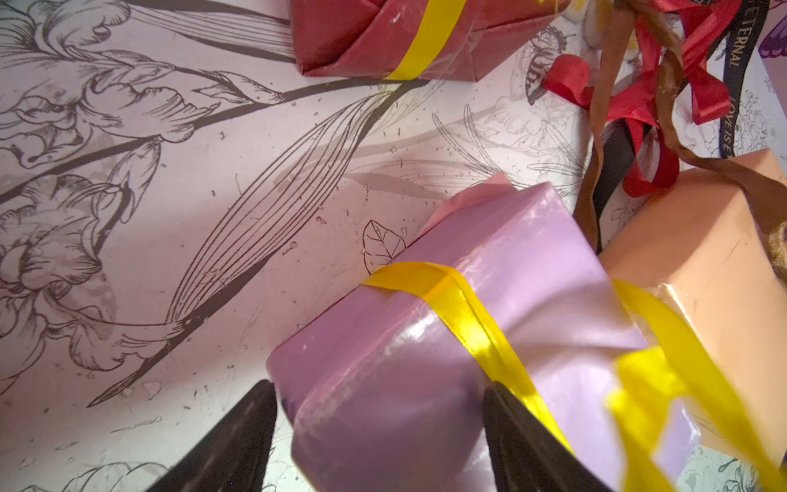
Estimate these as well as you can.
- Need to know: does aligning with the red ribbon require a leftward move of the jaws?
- No.
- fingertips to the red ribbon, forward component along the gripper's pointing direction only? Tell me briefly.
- Approx. 24.4 centimetres.
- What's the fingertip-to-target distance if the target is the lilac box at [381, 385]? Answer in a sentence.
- It's 1.6 centimetres.
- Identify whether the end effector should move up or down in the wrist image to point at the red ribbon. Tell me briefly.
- Up in the wrist-cam view.
